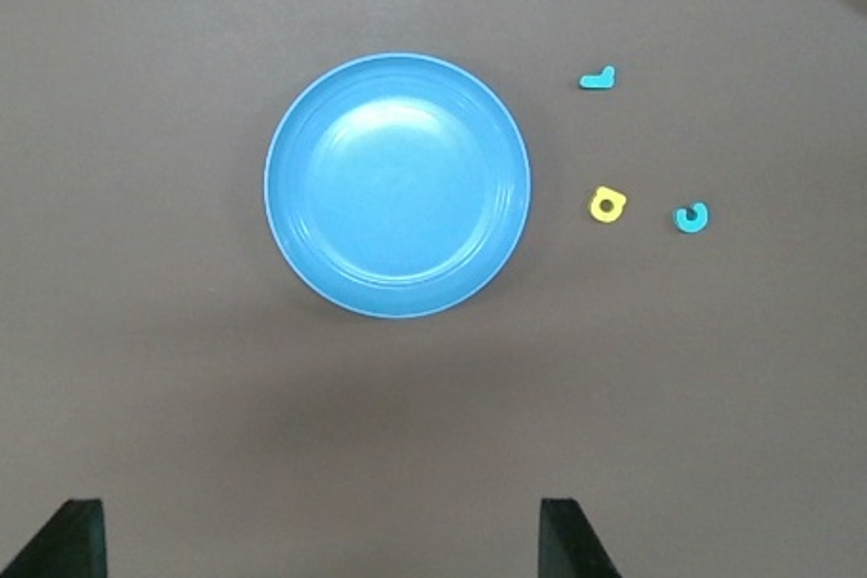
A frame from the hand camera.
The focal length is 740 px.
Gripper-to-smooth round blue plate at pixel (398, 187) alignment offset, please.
right 3.0 cm, then up 6.4 cm

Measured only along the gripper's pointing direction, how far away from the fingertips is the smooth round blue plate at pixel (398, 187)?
40.8 cm

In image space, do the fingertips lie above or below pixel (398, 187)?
below

